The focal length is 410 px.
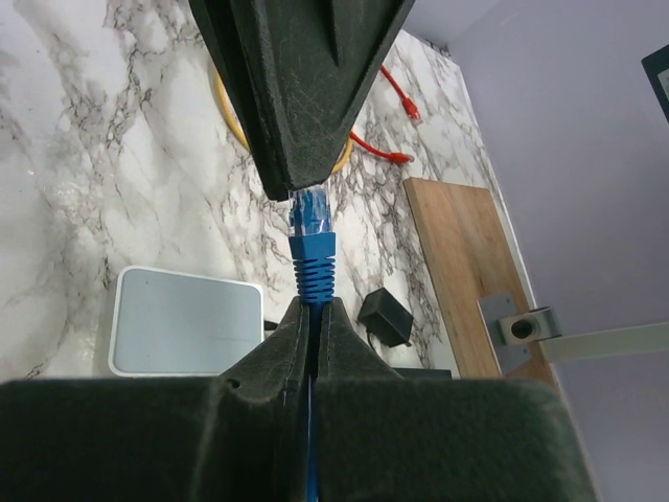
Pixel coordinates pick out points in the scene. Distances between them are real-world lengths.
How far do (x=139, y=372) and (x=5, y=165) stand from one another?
0.499 ft

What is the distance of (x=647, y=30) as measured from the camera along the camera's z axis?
57.9 centimetres

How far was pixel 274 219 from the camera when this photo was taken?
0.376 m

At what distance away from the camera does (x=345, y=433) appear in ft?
0.103

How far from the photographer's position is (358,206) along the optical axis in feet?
1.508

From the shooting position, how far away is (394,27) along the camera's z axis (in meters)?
0.117

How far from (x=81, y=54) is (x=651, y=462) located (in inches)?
32.43

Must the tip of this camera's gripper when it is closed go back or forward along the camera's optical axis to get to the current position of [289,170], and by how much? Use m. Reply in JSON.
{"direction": "back", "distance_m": 0.037}

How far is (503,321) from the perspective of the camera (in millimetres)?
539

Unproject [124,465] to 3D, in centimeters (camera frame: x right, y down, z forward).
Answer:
(-1.6, 1.6, 3.0)

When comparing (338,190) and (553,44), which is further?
(553,44)

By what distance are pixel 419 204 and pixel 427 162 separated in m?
0.106

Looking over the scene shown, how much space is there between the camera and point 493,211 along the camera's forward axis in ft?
2.171

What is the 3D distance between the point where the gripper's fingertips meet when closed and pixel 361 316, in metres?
0.257

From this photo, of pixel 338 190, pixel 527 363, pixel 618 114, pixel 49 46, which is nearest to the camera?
pixel 49 46

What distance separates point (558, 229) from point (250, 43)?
0.690 metres

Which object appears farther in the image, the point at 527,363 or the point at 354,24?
the point at 527,363

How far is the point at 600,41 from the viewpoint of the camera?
2.046 ft

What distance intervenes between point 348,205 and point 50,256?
28.1 centimetres

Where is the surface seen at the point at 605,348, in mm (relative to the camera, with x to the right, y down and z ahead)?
(302, 107, 456)

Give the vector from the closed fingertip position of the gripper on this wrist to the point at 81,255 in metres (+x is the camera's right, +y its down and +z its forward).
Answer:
(-0.159, -0.018, 0.112)

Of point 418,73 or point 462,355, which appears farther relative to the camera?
point 418,73

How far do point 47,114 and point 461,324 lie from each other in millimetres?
450

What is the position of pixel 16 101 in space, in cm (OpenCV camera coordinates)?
(-21.0, -9.9, 26.5)

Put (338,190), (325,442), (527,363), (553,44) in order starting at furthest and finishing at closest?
(553,44)
(527,363)
(338,190)
(325,442)

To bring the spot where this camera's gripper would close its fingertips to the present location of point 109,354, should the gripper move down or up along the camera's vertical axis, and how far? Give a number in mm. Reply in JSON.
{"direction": "down", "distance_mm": 39}

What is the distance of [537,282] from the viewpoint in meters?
0.698
